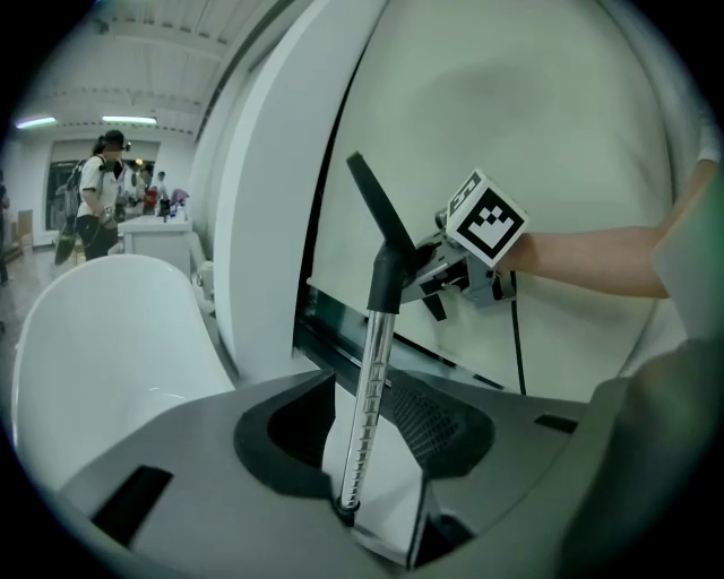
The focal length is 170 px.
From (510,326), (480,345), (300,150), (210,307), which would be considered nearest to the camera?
(510,326)

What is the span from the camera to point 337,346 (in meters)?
0.66

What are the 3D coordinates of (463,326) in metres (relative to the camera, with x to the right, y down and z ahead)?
(0.167, 0.065, 0.259)

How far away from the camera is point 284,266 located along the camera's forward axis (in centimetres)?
43.0

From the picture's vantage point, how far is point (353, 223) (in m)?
0.38

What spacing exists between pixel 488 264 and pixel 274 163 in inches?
17.15

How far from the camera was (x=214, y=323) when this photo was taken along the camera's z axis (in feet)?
1.98

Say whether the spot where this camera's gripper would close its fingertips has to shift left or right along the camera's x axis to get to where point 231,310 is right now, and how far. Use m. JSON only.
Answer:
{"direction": "left", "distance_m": 0.328}

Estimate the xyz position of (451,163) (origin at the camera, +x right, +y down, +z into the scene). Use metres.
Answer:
(0.149, -0.211, 0.232)

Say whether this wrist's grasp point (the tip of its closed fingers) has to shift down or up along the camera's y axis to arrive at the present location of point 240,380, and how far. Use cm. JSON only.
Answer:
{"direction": "down", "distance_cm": 24.2}

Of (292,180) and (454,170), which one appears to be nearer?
(454,170)

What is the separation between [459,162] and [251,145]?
396 millimetres

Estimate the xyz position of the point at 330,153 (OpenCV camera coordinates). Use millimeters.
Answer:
(-91, -378, 402)

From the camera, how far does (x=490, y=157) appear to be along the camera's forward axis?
19.4 cm

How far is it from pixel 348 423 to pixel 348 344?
0.33m

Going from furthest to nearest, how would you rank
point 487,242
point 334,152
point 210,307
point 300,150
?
point 210,307 → point 334,152 → point 300,150 → point 487,242

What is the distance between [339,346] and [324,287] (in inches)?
12.32

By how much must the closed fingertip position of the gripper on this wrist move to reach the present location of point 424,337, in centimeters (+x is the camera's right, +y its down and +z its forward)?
(10.7, 4.0, 19.3)

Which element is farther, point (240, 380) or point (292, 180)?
point (240, 380)

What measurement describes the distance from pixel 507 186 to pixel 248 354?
2.274 ft

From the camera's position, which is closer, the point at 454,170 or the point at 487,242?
the point at 487,242

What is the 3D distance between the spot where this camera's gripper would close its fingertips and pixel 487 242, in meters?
0.14

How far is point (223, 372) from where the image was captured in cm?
32.8

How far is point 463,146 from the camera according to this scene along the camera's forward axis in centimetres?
21.4

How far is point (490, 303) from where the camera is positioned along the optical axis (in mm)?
194

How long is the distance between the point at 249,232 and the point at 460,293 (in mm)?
436

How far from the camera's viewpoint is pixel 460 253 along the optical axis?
0.527 ft
